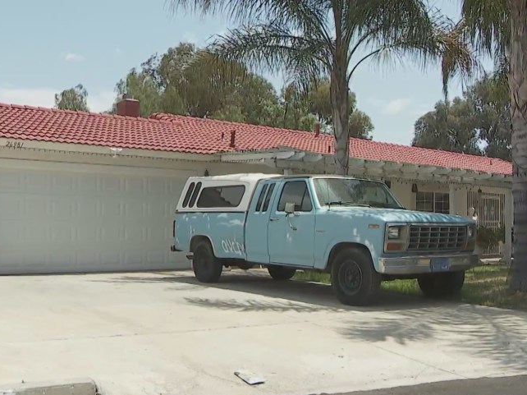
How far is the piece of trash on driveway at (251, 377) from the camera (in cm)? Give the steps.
Edge pixels: (233, 372), (264, 383)
Real size ≈ 30.1 cm
Apparent size = sqrt((264 - 233)^2 + (383 - 372)^2) = 33 px
Focal length ≈ 680 px
Distance from the camera = focal length * real size / apparent size = 680 * 30.1 / 33 = 620.2 cm
